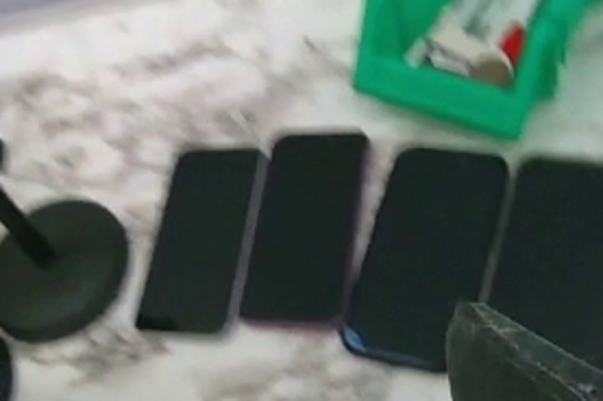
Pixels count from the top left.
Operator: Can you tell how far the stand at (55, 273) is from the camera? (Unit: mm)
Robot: 590 millimeters, roughly.
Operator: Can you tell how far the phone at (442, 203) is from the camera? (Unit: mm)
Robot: 537 millimeters, roughly.
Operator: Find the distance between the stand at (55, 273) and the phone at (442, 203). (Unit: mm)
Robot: Looks like 264 millimeters.
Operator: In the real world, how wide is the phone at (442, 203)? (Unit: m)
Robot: That'd be about 0.073 meters.
